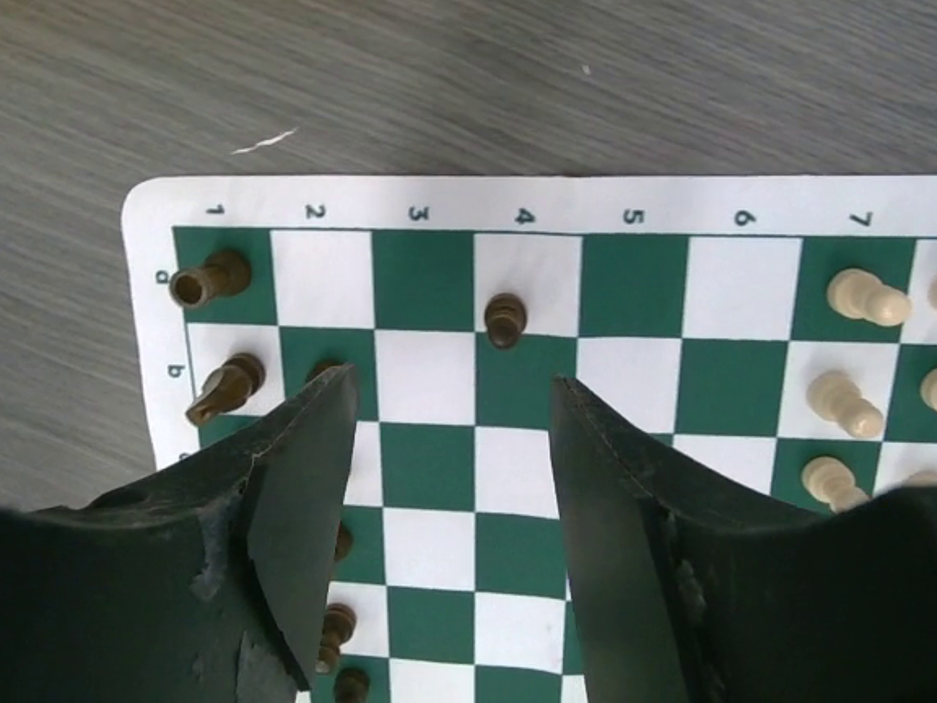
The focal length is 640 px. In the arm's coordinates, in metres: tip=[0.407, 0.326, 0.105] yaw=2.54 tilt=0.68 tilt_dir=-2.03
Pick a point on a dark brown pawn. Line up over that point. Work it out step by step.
Dark brown pawn: pixel (503, 313)
Going straight down, the gripper lands at: (479, 315)
Error right in the picture ≈ 0.009 m
Error up in the picture ≈ 0.005 m
Picture right, in the arm's axes = (cos(yaw), sin(yaw)) = (cos(2.54), sin(2.54)) = (-0.824, 0.566)
Picture up, in the arm's axes = (-sin(yaw), cos(yaw)) = (-0.566, -0.824)
Move = error right × picture right + error up × picture up = 0.009 × (-0.824, 0.566) + 0.005 × (-0.566, -0.824) = (-0.010, 0.001) m
Goal = tip + move = (0.407, 0.326) + (-0.010, 0.001) = (0.397, 0.327) m
Length of the move = √((-0.010)² + 0.001²) = 0.010 m
Lined up before moving (within 0.02 m)? 0.010 < 0.02, so yes
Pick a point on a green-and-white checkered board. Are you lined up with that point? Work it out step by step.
Green-and-white checkered board: pixel (671, 292)
Going straight down, the gripper lands at: (479, 315)
Error right in the picture ≈ 0.066 m
Error up in the picture ≈ 0.010 m
Picture right, in the arm's axes = (cos(yaw), sin(yaw)) = (cos(2.54), sin(2.54)) = (-0.824, 0.566)
Picture up, in the arm's axes = (-sin(yaw), cos(yaw)) = (-0.566, -0.824)
Move = error right × picture right + error up × picture up = 0.066 × (-0.824, 0.566) + 0.010 × (-0.566, -0.824) = (-0.060, 0.029) m
Goal = tip + move = (0.407, 0.326) + (-0.060, 0.029) = (0.347, 0.355) m
Length of the move = √((-0.060)² + 0.029²) = 0.067 m
Lined up (within 0.02 m)? 0.067 ≥ 0.02, so no
